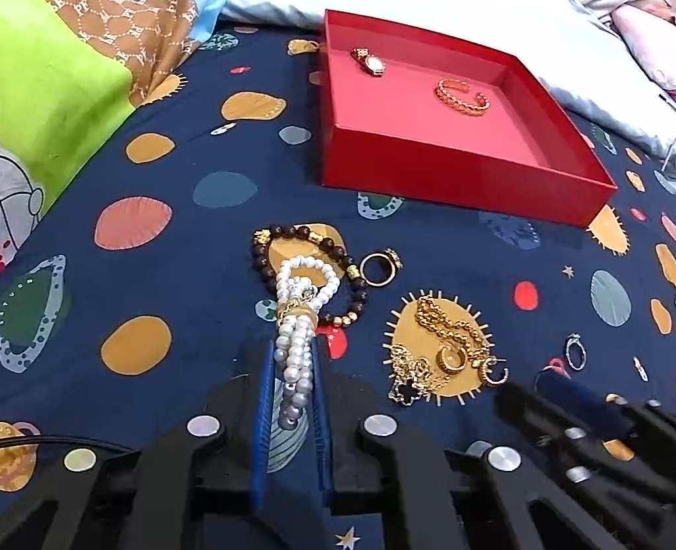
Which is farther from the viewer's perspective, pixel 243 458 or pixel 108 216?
pixel 108 216

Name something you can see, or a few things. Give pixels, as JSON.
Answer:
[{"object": "white pearl bracelet strand", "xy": [299, 340]}, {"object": "dark wooden-bead bracelet", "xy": [290, 243]}]

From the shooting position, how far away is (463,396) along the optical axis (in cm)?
20.3

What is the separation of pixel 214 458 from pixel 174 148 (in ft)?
0.81

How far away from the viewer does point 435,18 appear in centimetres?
45.2

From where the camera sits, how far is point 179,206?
0.755 ft

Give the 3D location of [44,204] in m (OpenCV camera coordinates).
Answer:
(-0.187, -0.042, 0.207)

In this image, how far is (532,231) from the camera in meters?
0.28

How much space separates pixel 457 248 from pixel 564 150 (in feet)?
0.61

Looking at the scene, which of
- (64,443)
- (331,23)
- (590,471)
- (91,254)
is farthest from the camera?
(331,23)

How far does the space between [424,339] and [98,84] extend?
275 mm

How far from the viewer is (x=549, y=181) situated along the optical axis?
10.33 inches

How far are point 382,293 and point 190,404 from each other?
0.12 metres

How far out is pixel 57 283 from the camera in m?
0.18

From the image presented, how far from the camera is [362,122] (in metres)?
0.32

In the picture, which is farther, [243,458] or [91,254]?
[91,254]

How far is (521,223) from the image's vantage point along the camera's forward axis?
28.9cm

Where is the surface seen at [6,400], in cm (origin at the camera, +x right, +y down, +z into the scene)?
(-15.4, 6.5, 13.8)
